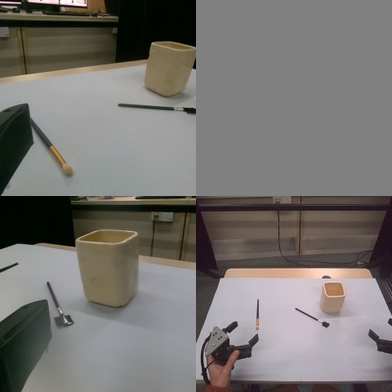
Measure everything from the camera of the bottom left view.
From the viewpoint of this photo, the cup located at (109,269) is 25.6 cm away.
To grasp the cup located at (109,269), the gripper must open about 9.6 cm.
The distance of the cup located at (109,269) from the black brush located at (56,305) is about 11.9 cm.
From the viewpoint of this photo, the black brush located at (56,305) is 30.4 cm away.
